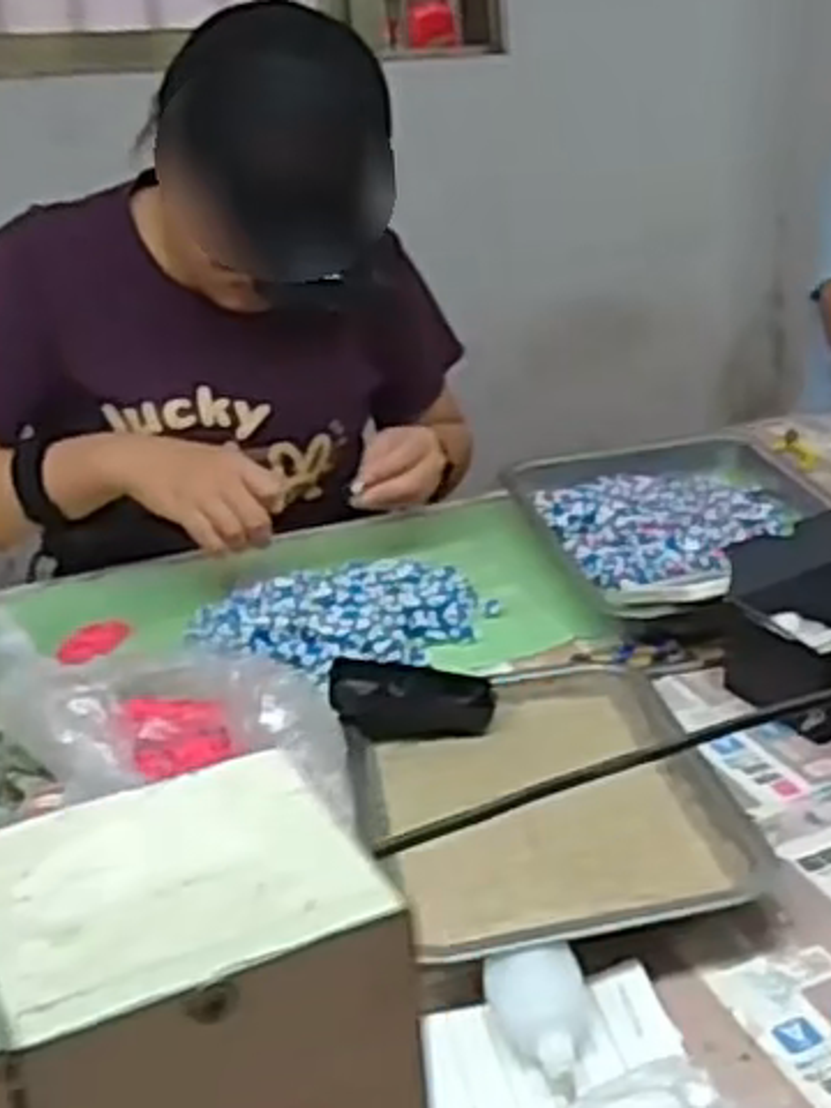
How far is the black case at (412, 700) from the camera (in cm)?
89.5
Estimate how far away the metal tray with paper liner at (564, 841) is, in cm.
80.0
